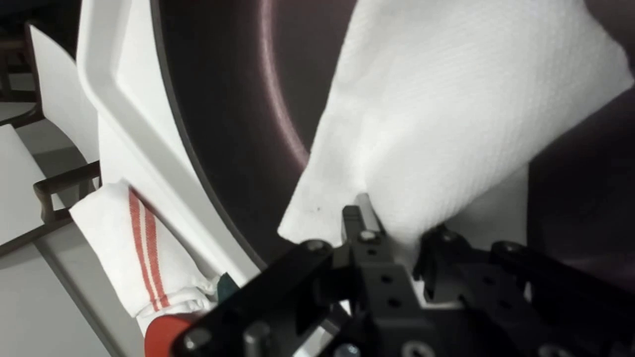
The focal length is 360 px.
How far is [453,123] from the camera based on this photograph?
0.406 feet

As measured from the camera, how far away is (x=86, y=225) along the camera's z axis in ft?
1.363

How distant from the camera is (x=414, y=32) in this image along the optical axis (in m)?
0.133

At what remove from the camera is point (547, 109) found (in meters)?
0.112

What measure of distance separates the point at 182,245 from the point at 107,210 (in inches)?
3.81

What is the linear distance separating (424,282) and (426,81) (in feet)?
0.237

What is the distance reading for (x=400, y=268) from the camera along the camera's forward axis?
3.94 inches

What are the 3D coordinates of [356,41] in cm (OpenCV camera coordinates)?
(1.6, -5.6, 14.8)

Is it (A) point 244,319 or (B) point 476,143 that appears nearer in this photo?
(A) point 244,319

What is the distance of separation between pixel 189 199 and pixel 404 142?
0.240 metres

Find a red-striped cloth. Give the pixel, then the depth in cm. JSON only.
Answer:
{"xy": [144, 247], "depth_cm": 37.2}

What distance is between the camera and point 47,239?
52.37 inches

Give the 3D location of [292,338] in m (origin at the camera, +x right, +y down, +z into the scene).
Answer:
(-0.007, 0.046, 0.104)

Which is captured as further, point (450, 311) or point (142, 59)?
point (142, 59)

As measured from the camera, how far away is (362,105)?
0.154m

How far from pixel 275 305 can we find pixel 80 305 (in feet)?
4.873

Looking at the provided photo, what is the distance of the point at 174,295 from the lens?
35.4 cm
